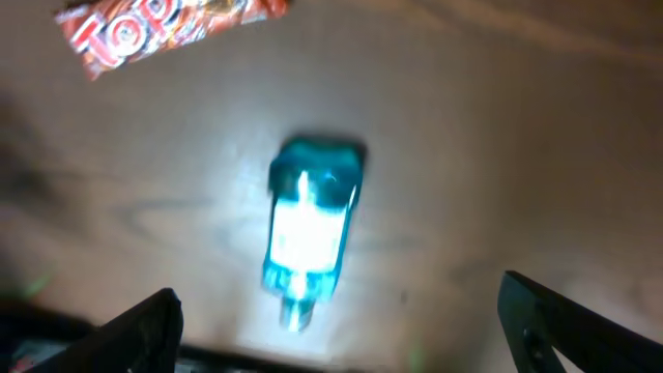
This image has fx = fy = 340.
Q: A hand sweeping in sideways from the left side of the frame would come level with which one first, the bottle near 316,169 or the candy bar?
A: the candy bar
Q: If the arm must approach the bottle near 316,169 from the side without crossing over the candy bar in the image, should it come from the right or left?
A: right
